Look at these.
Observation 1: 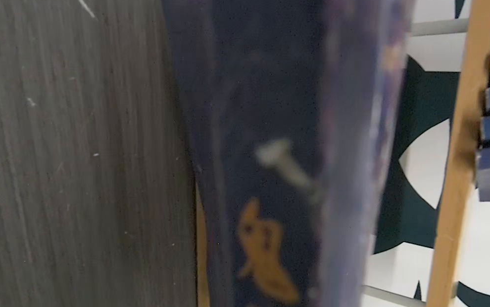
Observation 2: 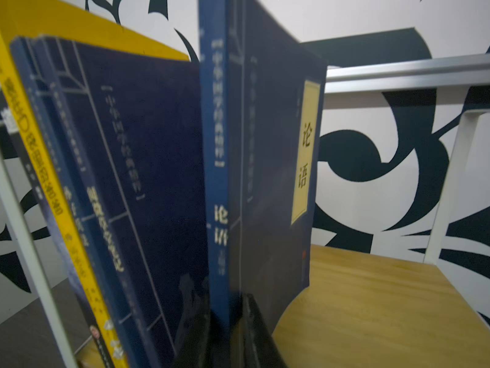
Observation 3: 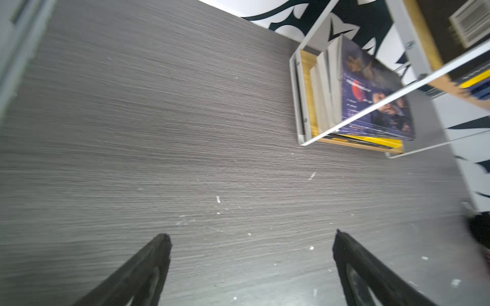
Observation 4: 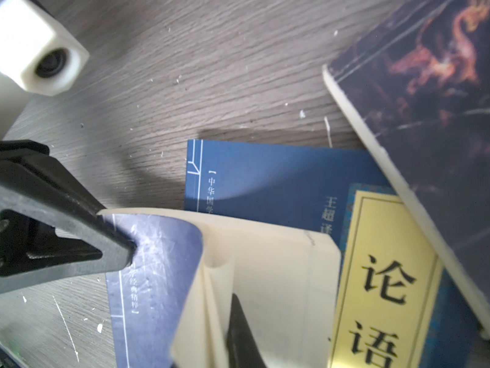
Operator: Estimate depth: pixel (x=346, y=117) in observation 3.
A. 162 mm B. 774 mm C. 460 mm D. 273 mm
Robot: D. 273 mm
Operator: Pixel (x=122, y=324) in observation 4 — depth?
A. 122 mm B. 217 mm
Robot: A. 122 mm
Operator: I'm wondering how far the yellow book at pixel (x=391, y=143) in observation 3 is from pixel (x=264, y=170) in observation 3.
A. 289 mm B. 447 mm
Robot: A. 289 mm
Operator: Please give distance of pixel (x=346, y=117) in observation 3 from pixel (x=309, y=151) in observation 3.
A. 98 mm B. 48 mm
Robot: A. 98 mm
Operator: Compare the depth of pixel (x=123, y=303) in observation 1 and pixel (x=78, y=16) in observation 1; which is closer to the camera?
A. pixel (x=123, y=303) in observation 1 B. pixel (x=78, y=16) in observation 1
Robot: B. pixel (x=78, y=16) in observation 1
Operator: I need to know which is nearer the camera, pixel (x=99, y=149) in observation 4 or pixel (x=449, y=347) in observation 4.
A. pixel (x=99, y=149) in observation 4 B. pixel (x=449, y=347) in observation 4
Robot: B. pixel (x=449, y=347) in observation 4
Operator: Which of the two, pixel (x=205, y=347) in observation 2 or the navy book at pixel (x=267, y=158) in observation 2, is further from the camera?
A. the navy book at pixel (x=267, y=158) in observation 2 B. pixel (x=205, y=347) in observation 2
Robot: A. the navy book at pixel (x=267, y=158) in observation 2
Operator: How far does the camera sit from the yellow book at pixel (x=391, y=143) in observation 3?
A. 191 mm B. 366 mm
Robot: B. 366 mm
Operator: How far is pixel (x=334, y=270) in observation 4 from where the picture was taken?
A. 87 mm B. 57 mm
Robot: A. 87 mm
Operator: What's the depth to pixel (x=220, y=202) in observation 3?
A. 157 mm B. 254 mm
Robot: B. 254 mm
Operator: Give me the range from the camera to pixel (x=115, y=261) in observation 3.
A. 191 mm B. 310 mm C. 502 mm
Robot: A. 191 mm
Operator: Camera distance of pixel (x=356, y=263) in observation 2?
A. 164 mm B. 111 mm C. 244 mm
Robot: C. 244 mm
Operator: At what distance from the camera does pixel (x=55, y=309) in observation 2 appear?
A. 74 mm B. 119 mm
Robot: B. 119 mm
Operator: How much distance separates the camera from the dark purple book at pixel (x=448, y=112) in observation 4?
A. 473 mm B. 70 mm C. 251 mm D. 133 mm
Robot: B. 70 mm
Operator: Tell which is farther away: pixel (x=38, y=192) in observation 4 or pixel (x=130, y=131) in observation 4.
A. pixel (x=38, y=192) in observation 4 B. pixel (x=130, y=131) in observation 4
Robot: B. pixel (x=130, y=131) in observation 4
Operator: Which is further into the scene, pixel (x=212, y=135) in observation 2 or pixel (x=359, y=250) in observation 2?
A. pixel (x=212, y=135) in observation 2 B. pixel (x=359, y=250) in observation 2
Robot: B. pixel (x=359, y=250) in observation 2
